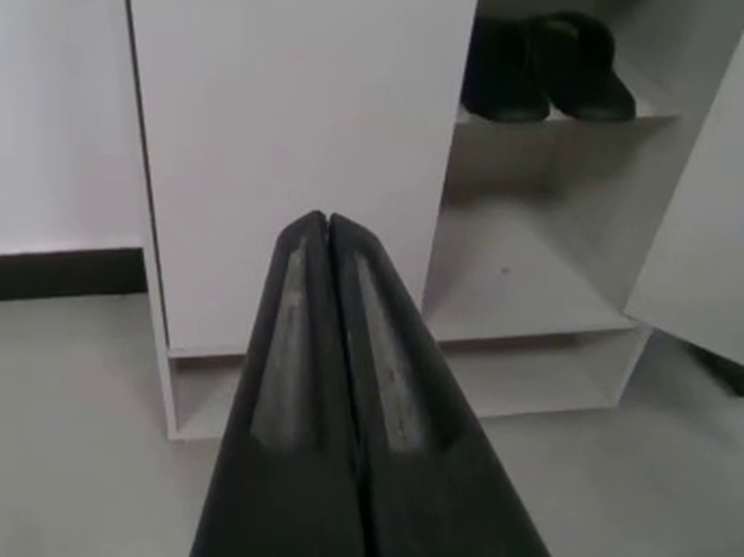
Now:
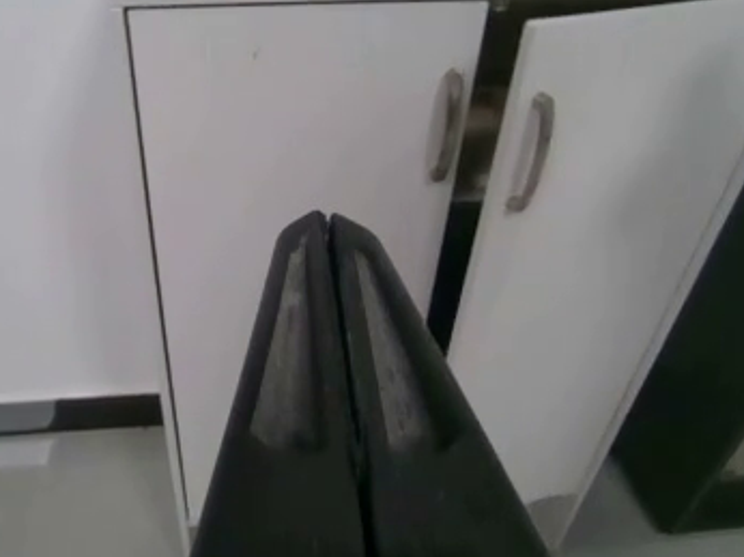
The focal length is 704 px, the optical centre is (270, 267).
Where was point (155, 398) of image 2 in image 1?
[138, 256]
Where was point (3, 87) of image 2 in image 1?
out of view
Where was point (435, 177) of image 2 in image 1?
out of view
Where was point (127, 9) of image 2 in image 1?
out of view
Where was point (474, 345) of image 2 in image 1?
hidden
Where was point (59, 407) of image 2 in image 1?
[26, 266]
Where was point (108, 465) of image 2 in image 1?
[82, 331]
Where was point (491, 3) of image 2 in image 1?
out of view
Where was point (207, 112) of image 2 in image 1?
out of view
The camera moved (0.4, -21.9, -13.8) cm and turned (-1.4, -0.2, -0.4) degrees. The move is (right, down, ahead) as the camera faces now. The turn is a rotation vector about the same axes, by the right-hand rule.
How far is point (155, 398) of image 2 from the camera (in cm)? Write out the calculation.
Same point in image 1: (138, 256)
Lens distortion: small
With the camera's turn undone = (138, 256) rotated by (1.4, 0.2, 0.4) degrees = (141, 238)
Disparity in y = 238 - 398 = -160 px
Pixels from centre = 238 - 267 = -29 px
Depth = (focal length * move down - pixels from centre * move ahead) / disparity = (704 * (-21.9) - (-29) * (-13.8)) / (-160) = (-15417.6 - 400.2) / (-160) = -15817.8 / (-160) = 98.9 cm
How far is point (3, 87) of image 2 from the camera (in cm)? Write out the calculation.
Same point in image 1: out of view, so can't triangulate
Depth by eye ~ 68.0 cm
